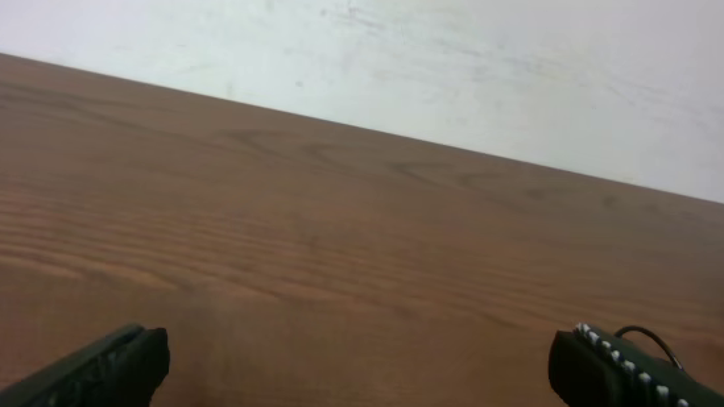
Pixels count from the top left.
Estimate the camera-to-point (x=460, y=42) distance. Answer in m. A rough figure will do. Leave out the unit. 0.56
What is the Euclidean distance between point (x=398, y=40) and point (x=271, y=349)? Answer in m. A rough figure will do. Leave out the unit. 0.42
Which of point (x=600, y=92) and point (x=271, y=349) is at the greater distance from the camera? point (x=600, y=92)
